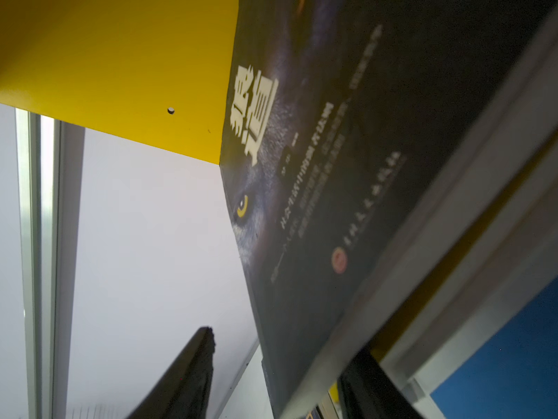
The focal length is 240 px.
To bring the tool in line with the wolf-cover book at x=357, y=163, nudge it right.
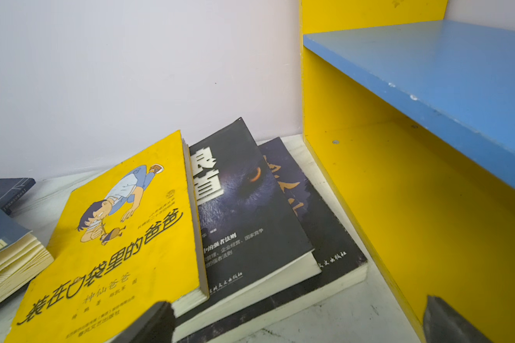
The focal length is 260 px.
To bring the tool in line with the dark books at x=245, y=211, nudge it left.
